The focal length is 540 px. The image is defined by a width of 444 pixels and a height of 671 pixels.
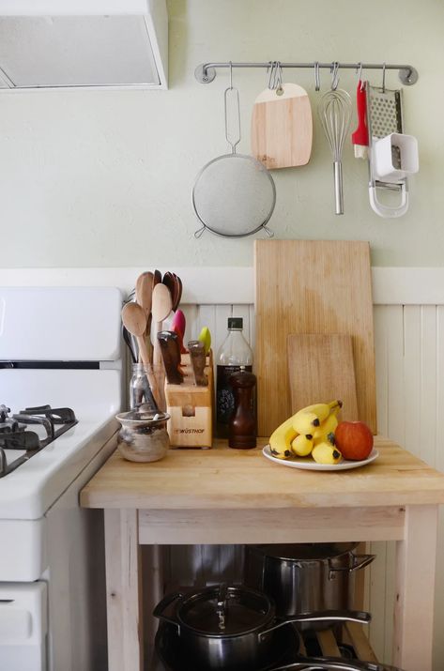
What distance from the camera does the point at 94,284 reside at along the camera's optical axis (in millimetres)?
1467

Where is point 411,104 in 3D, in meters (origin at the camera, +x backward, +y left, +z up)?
(-1.49, -0.52, 0.63)

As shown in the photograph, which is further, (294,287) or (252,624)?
(294,287)

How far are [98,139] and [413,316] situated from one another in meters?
0.98

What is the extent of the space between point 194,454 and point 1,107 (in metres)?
1.06

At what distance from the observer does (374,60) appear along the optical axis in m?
1.48

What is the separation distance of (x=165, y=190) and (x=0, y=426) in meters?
0.77

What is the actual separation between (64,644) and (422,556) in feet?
2.14

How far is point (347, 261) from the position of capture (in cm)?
145

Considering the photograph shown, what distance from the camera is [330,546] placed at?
1.28 metres

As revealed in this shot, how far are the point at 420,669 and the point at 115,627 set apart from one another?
1.90ft

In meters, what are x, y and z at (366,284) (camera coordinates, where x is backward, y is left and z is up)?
(-1.45, -0.38, 0.13)

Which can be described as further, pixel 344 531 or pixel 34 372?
pixel 34 372

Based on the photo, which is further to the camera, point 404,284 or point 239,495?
point 404,284

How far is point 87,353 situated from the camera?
139 cm

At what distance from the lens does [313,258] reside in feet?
4.75

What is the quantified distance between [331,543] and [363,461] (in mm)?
322

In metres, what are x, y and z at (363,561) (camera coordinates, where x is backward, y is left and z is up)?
(-1.18, -0.31, -0.49)

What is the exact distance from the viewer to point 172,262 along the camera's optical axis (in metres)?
1.48

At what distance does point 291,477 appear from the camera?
3.44ft

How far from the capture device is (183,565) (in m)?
1.49
